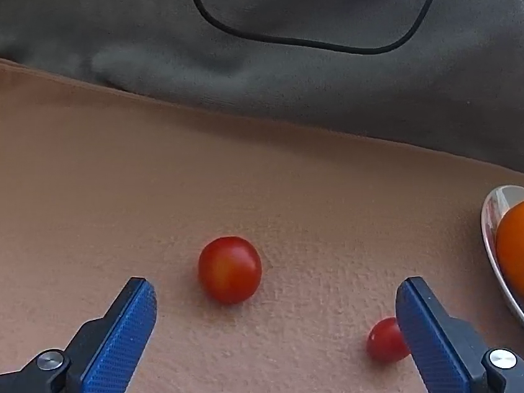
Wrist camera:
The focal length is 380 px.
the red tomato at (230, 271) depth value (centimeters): 17.4
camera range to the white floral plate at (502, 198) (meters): 0.279
